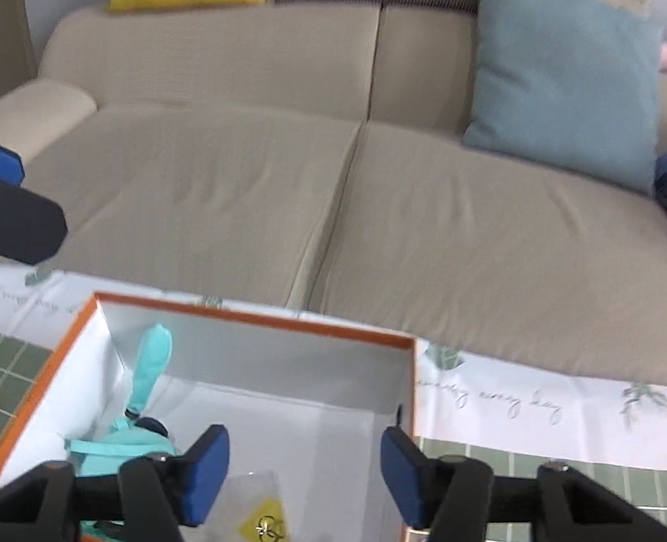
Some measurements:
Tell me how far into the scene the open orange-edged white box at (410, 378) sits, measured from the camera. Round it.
Approx. 34 cm
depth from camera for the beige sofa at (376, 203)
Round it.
Approx. 71 cm
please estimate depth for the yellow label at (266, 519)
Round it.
Approx. 34 cm
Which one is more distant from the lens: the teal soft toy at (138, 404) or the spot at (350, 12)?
The spot at (350, 12)
